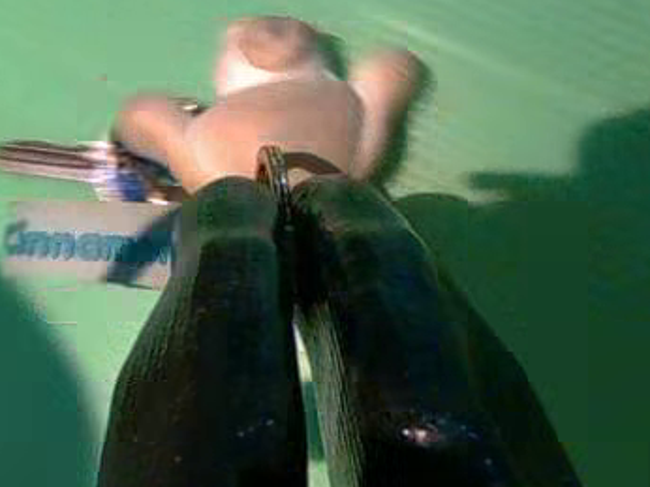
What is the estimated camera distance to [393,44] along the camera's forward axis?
0.145 metres

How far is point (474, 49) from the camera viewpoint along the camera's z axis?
0.144 metres

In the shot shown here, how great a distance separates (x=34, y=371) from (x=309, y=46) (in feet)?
0.276

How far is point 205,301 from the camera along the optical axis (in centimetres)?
6.8

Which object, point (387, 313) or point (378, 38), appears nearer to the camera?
point (387, 313)

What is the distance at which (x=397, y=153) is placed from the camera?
143 mm

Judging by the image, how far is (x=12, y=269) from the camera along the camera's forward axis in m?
0.151

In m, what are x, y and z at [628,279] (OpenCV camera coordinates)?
(0.051, 0.006, 0.138)

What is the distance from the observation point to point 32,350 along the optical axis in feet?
0.490

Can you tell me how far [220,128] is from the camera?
0.137 meters

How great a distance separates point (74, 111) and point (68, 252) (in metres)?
0.029

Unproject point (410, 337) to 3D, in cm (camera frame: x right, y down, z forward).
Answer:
(0.7, 0.8, 6.6)

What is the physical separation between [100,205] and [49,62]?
0.114 feet

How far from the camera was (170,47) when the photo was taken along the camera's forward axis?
0.491 feet

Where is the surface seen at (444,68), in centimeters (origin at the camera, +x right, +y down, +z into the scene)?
(2.2, -3.3, 14.4)

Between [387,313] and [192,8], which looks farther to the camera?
[192,8]

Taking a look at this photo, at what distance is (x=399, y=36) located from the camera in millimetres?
145

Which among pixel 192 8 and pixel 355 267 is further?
pixel 192 8

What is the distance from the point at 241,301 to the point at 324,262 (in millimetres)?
13

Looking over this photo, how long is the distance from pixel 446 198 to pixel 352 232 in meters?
0.066

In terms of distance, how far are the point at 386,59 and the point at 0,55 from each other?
0.084m
